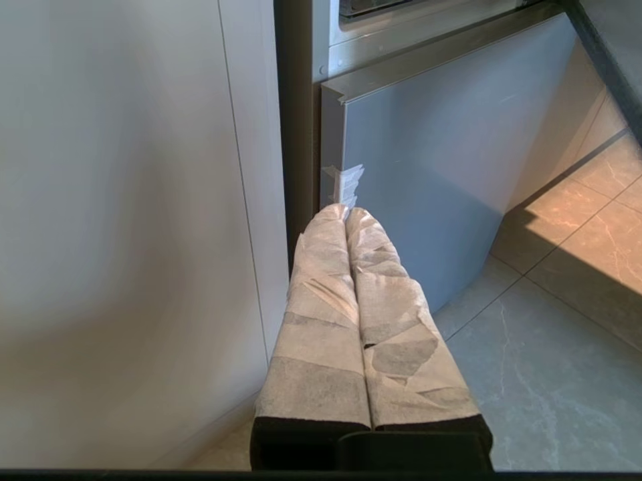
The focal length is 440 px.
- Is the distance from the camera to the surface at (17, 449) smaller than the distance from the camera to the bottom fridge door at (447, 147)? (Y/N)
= Y
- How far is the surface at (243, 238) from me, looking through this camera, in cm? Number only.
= 66.1
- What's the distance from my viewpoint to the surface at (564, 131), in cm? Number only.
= 135.4
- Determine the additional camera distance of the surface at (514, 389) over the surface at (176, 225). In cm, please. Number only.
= 55.8
